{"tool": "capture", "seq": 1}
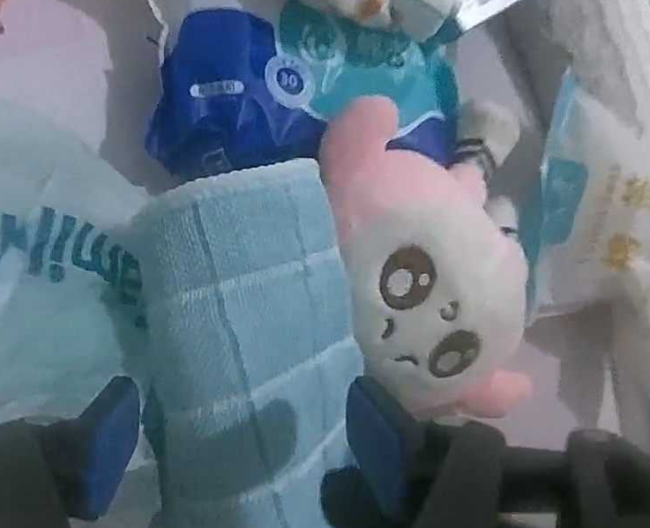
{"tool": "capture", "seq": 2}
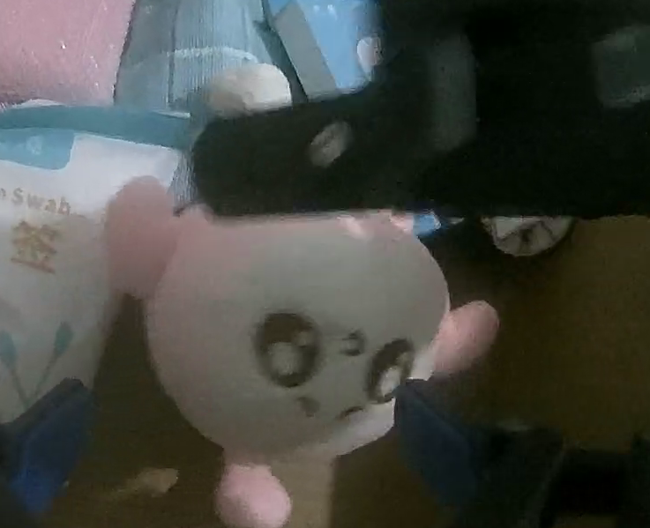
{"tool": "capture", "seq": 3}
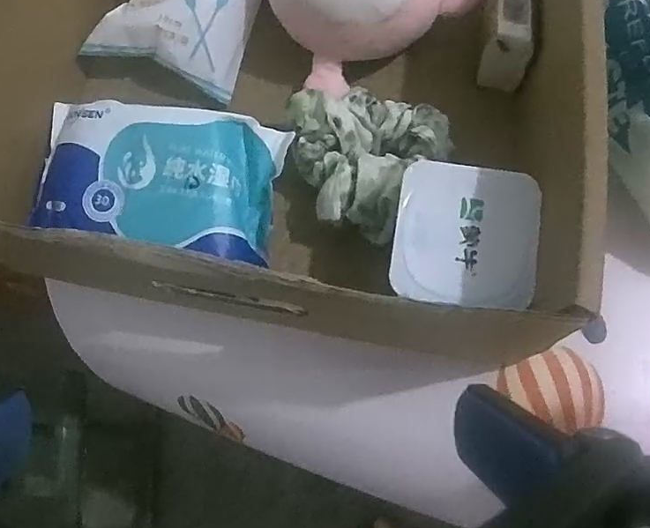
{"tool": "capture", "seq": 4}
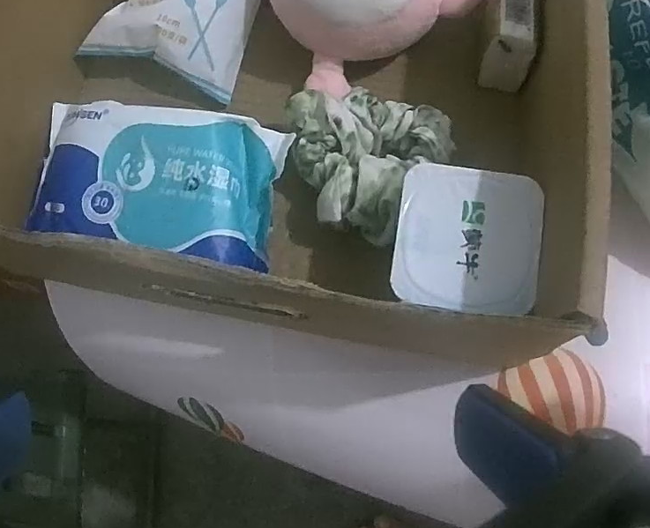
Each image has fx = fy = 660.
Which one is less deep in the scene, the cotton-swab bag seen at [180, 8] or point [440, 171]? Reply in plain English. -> Point [440, 171] is nearer the lens.
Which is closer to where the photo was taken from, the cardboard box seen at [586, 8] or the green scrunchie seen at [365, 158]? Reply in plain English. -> Closer: the cardboard box
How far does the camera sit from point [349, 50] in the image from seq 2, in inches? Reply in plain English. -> I'd say 9.8 inches.
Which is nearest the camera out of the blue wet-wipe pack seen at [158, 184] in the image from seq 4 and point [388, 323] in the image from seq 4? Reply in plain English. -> Point [388, 323] in the image from seq 4 is closest.
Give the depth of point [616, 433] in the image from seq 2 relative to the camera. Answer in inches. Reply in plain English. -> Close to 7.5 inches.
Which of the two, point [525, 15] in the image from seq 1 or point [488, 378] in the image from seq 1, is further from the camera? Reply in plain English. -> The more distant is point [525, 15] in the image from seq 1.
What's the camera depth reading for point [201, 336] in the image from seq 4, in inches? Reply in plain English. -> 13.3 inches, roughly.
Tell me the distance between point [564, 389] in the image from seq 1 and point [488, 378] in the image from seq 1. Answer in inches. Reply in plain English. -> About 3.1 inches, straight-line.
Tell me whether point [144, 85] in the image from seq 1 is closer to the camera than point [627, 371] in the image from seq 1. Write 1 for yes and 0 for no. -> 1
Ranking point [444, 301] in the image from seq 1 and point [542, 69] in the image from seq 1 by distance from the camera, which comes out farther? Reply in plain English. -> The more distant is point [542, 69] in the image from seq 1.
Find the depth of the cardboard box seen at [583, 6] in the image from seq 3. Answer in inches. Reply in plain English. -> Maybe 9.4 inches.
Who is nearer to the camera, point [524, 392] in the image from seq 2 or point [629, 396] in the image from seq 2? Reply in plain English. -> Point [629, 396] in the image from seq 2 is in front.
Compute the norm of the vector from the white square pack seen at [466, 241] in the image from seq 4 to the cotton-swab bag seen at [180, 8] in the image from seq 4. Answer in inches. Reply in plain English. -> Estimated: 7.6 inches.
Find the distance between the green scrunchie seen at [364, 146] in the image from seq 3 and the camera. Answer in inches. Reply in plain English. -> I'd say 12.7 inches.
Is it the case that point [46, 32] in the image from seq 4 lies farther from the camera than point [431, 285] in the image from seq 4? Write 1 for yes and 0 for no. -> 1
